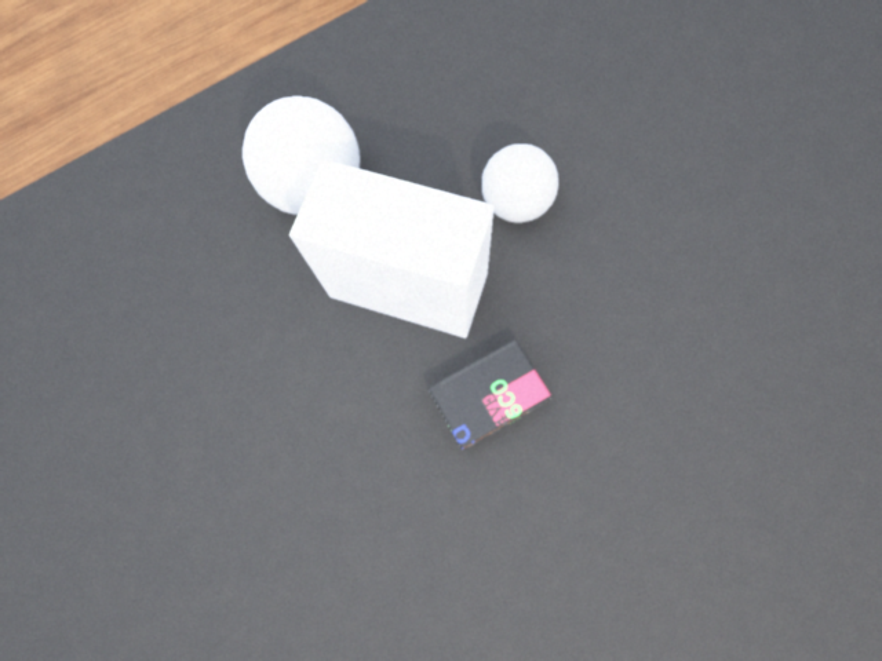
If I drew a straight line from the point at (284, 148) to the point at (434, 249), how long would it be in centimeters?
9.7cm
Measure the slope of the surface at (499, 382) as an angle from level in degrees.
0°
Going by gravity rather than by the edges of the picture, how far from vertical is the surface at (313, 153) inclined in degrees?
51°
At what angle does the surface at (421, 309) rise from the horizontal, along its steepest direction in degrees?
90°
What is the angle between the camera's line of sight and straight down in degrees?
17°
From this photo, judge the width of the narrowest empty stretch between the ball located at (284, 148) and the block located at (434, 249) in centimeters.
1.0cm
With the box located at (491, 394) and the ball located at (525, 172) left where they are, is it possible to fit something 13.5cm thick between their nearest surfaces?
No
